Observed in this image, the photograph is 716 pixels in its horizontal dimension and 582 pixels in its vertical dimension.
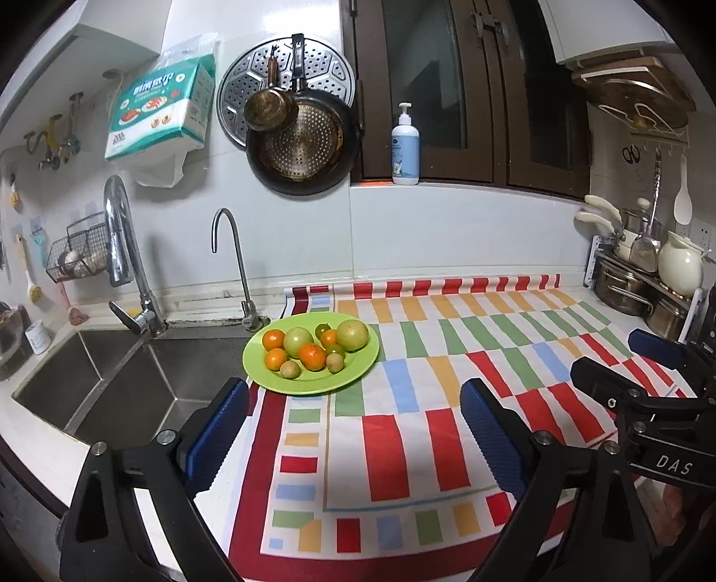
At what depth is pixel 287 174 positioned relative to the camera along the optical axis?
475mm

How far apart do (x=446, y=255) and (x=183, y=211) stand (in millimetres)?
625

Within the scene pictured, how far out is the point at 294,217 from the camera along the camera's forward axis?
0.55 metres

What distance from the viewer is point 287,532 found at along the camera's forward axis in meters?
0.18

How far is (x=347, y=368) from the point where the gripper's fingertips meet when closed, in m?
0.26

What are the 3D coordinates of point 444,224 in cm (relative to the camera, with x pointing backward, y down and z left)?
(-57.1, -17.9, -19.9)

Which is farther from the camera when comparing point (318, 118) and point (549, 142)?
point (549, 142)

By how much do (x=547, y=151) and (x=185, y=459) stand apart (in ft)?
2.94

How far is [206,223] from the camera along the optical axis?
54.2 cm

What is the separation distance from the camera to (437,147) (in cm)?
55.3

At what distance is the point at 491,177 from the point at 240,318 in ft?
2.29

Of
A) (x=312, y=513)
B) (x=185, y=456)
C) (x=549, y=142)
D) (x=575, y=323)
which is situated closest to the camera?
(x=185, y=456)

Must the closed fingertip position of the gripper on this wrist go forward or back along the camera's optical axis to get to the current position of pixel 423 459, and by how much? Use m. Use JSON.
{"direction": "forward", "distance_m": 0.128}

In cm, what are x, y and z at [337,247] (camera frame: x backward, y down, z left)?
(-58.8, -12.4, 3.8)

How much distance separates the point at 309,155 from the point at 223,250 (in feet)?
0.96

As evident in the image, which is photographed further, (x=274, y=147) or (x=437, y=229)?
(x=437, y=229)

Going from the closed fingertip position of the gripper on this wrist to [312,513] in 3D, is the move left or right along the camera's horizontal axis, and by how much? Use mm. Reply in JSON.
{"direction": "left", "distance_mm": 40}

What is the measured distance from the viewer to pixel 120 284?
12.03 inches

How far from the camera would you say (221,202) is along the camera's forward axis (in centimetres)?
52.4

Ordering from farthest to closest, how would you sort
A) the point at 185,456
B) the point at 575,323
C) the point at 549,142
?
the point at 549,142, the point at 575,323, the point at 185,456

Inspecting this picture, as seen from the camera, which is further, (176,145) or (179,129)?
(176,145)

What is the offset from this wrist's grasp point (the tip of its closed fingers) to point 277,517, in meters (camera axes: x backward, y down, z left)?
(-0.069, 0.171, 0.075)

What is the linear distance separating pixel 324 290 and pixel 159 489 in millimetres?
564

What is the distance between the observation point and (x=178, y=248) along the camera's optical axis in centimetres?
56.3

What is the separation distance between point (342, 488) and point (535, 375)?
324 mm

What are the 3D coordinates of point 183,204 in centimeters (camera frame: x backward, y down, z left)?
(-51.5, -23.1, 39.4)

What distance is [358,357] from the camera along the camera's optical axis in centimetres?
41.0
